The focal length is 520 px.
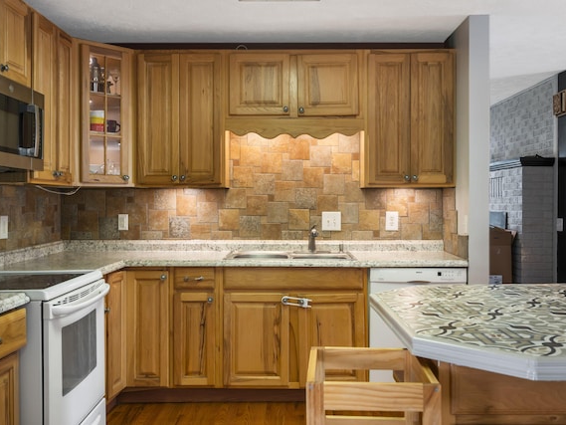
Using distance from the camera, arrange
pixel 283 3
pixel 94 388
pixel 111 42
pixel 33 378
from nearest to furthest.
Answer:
1. pixel 33 378
2. pixel 94 388
3. pixel 283 3
4. pixel 111 42

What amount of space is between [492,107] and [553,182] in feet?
6.04

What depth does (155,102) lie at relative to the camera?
140 inches

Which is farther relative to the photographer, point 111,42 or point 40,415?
point 111,42

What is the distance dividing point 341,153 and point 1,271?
232 cm

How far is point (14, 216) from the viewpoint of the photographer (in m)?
3.15

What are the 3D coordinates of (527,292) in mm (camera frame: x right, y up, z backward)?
(955, -310, -2013)

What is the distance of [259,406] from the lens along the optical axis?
3.31 m

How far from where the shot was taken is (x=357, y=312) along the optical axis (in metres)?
3.22

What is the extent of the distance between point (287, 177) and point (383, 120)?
810 millimetres

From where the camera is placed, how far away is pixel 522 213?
5.59 meters

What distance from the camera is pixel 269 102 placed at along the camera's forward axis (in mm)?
3534

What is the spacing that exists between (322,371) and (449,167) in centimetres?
228

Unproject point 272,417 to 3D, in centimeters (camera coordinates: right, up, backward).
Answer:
(-7, -124, -313)

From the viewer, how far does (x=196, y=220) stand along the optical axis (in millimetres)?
3853

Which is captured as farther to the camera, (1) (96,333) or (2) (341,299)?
(2) (341,299)

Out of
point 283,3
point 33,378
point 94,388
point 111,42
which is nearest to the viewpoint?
point 33,378

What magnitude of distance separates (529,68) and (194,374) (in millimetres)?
3897

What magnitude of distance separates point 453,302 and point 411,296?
172 millimetres

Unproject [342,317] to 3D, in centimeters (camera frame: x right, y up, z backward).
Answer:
(37, -65, -323)

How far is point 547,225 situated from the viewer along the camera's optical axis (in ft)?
18.1

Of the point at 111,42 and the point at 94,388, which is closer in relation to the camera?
the point at 94,388

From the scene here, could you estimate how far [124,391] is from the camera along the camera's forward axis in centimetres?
337
